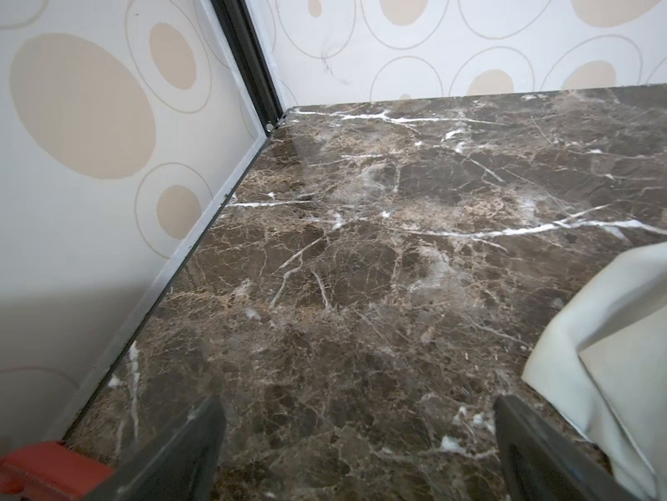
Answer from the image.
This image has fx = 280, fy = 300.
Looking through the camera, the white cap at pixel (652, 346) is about 4 inches away.
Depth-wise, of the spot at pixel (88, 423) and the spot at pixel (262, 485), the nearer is the spot at pixel (262, 485).
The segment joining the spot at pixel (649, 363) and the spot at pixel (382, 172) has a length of 9 inches.
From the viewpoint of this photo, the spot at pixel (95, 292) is 11 inches away.
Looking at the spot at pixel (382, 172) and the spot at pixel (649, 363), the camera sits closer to the spot at pixel (649, 363).
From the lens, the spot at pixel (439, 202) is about 9 inches away.
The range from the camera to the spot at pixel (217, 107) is 15 inches.
